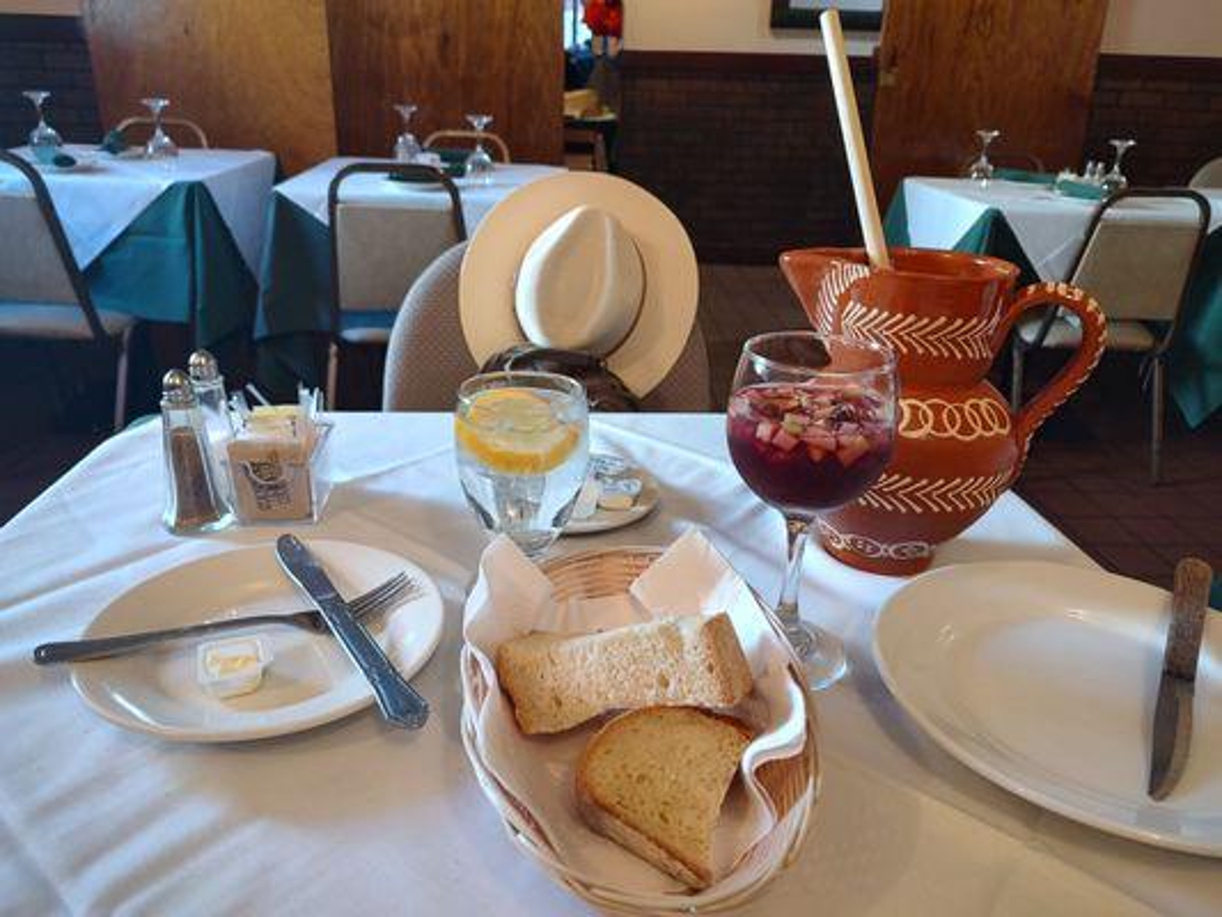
Input: For the terracotta pitcher seen at (936, 388) and the white napkin in basket seen at (555, 757), which is farther from the camera?
Output: the terracotta pitcher
Input: I'm about to grab the wicker bread basket seen at (773, 773). How wide is it?
Output: 14.9 centimeters
Input: width of the wine glass seen at (810, 450)?
Output: 7.8 centimeters
